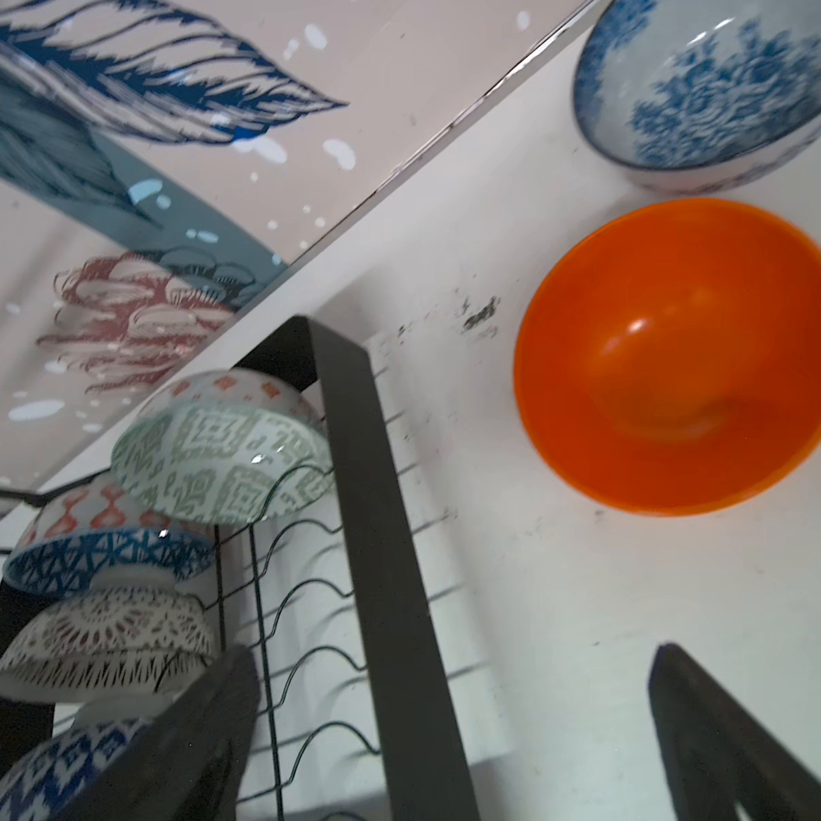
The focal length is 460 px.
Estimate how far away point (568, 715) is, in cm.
20.6
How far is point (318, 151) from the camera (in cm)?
37.7
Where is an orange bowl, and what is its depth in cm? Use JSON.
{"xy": [683, 363], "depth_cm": 20.2}
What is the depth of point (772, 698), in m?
0.171
